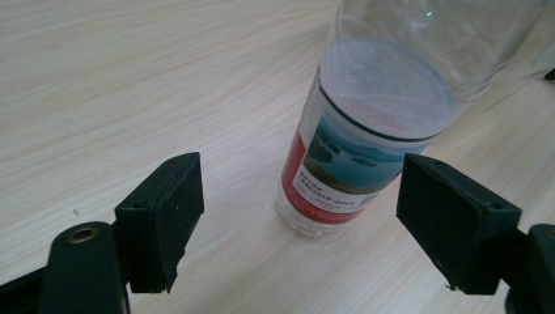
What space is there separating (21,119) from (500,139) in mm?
449

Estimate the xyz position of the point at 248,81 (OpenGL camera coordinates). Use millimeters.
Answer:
(-30, 77, -290)

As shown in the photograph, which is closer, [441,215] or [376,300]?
[441,215]

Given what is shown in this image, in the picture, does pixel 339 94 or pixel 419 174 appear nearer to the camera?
pixel 419 174

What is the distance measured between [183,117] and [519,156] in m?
0.331

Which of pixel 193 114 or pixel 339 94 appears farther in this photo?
pixel 193 114

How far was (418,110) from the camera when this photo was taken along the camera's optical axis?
0.110 metres

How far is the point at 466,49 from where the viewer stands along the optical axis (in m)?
0.194

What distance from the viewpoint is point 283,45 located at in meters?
0.329

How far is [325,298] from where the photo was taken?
0.191 meters

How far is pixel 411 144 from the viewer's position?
0.384ft

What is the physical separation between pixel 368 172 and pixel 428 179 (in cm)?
4.7

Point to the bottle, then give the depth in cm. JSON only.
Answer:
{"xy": [365, 138], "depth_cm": 11.6}

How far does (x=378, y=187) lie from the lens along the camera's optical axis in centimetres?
14.5

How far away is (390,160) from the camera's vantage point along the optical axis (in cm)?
12.4

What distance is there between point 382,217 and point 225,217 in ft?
0.408

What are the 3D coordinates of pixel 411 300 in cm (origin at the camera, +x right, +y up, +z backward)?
(9.4, -10.0, -19.7)

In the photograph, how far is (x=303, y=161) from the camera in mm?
152
